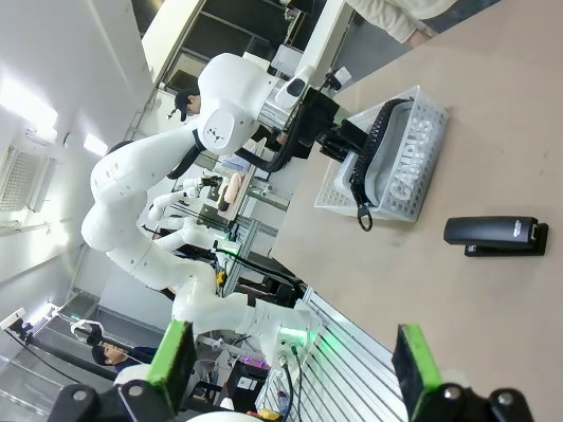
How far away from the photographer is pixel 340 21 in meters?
2.105

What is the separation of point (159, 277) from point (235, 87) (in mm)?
526

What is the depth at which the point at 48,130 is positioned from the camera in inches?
109.82

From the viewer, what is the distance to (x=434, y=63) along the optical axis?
682 mm

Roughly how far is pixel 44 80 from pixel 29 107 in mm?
240

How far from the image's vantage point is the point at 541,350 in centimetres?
27.9

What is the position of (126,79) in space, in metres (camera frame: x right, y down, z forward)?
(-1.936, -1.649, 4.365)

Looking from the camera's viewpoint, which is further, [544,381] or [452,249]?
[452,249]

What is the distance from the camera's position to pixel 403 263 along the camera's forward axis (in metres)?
0.553

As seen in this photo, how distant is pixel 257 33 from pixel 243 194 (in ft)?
13.475

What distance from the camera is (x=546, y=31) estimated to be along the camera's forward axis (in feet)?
1.286

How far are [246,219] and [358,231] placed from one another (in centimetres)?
211.4

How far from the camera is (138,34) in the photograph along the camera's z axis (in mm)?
3944

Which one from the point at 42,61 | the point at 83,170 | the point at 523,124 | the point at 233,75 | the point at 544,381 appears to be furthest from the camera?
the point at 83,170

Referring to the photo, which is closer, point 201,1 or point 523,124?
point 523,124

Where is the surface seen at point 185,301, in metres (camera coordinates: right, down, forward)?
(-0.247, 0.236, 0.956)

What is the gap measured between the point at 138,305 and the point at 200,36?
4.341 m

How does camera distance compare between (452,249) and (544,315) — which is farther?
(452,249)

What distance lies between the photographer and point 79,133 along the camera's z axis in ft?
11.788

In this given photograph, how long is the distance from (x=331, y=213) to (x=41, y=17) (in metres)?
2.318

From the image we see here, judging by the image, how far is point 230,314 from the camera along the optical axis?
40.06 inches

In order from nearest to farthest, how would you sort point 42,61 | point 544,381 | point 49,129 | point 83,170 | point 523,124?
1. point 544,381
2. point 523,124
3. point 42,61
4. point 49,129
5. point 83,170

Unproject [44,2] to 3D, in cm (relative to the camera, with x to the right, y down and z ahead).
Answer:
(-149.6, -133.1, 186.3)
